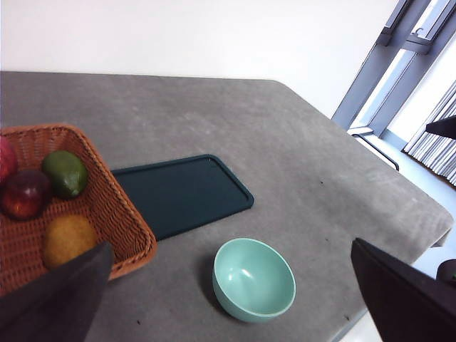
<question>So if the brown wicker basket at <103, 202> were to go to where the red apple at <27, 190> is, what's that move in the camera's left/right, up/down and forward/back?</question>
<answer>70mm left, 22mm up and 64mm back</answer>
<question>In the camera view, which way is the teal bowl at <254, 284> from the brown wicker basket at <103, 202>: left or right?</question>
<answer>right</answer>
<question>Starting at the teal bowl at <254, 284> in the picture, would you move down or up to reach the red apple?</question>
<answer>up</answer>
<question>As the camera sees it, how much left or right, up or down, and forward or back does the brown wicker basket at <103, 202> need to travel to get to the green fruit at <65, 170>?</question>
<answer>48mm left, 47mm up and 12mm back</answer>
